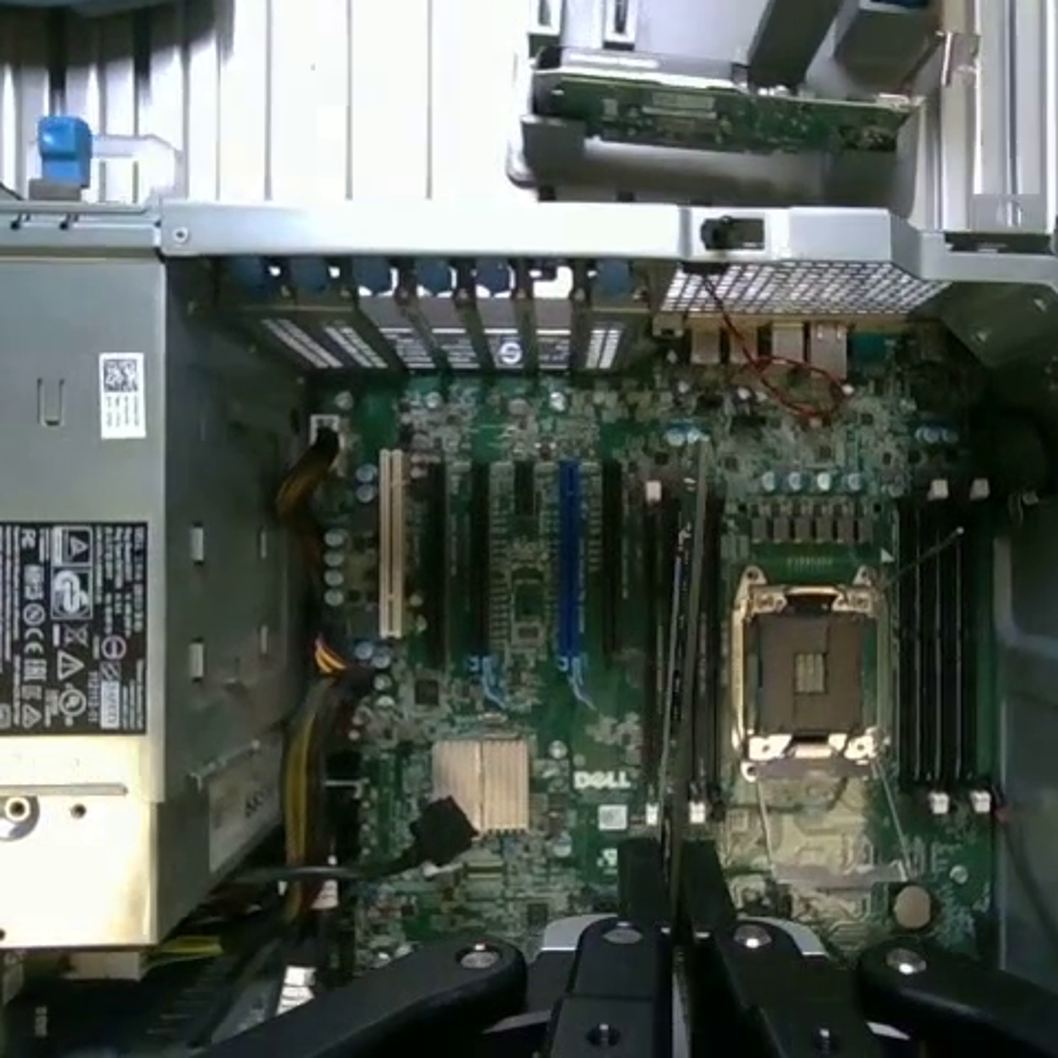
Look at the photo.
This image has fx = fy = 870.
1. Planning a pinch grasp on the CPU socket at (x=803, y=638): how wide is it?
Probably around 2.6 inches.
